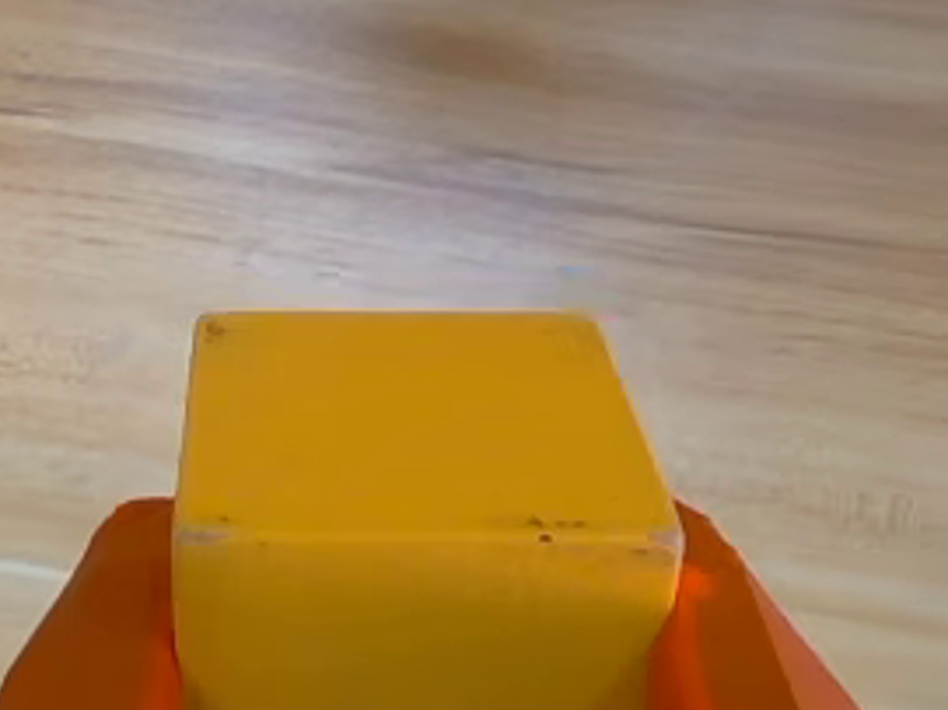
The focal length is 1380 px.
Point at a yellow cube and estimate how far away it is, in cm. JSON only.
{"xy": [428, 536], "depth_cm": 11.0}
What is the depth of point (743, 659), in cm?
11.0
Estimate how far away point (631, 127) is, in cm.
23.8
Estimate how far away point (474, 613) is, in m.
0.113
